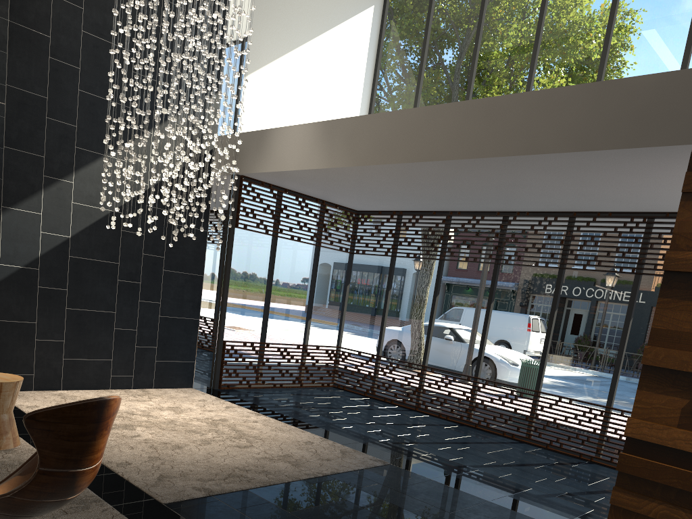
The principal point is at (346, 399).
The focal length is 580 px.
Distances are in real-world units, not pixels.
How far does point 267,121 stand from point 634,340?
5.30m

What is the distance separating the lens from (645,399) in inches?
58.3

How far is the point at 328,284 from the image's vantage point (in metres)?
9.06

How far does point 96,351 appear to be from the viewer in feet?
21.9

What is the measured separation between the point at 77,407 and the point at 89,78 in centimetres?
525

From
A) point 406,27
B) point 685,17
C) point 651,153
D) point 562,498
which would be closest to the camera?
point 651,153

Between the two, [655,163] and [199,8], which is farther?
[199,8]

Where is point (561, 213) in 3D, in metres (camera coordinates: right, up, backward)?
(2.55, 2.21, -6.90)

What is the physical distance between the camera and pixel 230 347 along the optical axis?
7.94m

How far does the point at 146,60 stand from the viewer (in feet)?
17.2

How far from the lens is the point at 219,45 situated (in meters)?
5.41

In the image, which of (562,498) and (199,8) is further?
(199,8)

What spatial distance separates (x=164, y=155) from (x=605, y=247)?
4.92 meters

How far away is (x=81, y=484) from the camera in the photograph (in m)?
2.48

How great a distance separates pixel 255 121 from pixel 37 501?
21.3ft

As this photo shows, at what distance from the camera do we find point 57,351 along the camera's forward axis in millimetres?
6369

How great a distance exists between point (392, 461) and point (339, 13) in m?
6.48

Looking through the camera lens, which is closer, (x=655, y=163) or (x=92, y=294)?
(x=655, y=163)

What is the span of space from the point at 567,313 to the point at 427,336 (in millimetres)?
2009

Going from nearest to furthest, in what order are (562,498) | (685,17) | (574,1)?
(562,498) → (685,17) → (574,1)

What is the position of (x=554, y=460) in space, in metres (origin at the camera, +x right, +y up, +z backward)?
(2.34, -0.69, -6.55)

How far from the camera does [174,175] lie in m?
5.80

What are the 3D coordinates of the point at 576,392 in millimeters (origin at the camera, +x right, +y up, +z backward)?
(2713, 77, -6870)
